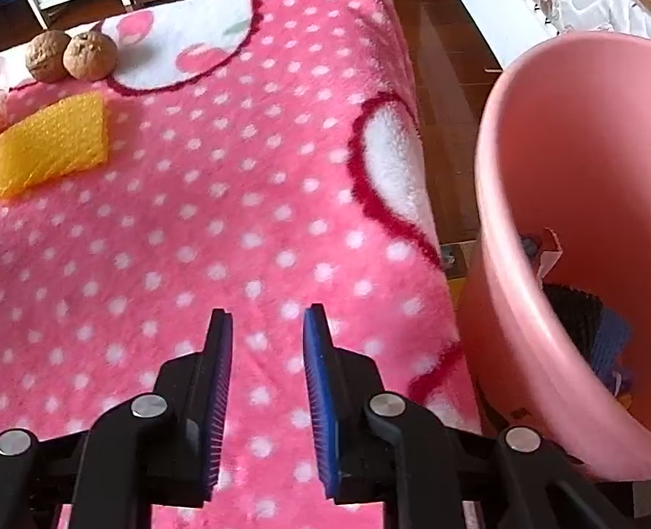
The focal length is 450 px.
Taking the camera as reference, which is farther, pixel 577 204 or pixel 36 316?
pixel 577 204

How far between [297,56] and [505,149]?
0.416ft

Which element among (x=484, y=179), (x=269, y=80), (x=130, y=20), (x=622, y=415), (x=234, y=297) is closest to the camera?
(x=622, y=415)

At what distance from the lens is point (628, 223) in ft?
0.88

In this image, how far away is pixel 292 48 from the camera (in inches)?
9.14

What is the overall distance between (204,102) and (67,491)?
8.09 inches

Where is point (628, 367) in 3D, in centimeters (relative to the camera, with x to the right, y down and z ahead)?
(25.4, 9.3, 30.7)

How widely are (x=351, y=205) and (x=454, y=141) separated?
748 mm

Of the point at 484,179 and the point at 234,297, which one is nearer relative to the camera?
the point at 484,179

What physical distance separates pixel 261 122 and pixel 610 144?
0.689 ft

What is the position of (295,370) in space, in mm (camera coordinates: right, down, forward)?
(-10, 37, 153)

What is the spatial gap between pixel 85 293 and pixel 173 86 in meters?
0.13

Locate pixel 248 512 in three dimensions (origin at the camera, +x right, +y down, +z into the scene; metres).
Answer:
(-0.022, 0.081, 0.129)

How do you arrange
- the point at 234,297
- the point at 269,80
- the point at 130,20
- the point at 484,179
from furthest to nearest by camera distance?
the point at 130,20
the point at 269,80
the point at 234,297
the point at 484,179

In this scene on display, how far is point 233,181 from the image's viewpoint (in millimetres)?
195

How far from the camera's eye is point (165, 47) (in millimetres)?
248

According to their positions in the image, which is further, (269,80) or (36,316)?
(269,80)

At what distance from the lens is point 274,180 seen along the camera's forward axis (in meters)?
0.19

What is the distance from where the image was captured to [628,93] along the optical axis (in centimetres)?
20.3

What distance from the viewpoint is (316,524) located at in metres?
0.12

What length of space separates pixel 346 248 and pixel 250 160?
6.7 cm

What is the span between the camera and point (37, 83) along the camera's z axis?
0.25 meters

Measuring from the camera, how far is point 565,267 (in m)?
0.31
